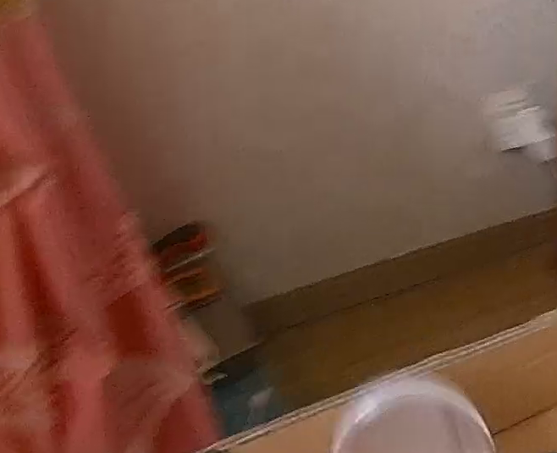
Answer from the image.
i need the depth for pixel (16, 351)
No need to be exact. 549 millimeters.
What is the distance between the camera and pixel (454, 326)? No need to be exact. 1041 millimeters.
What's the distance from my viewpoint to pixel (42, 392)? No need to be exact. 549 millimeters.
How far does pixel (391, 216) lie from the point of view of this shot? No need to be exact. 1054 millimeters.
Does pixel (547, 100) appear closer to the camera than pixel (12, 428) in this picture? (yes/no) No.
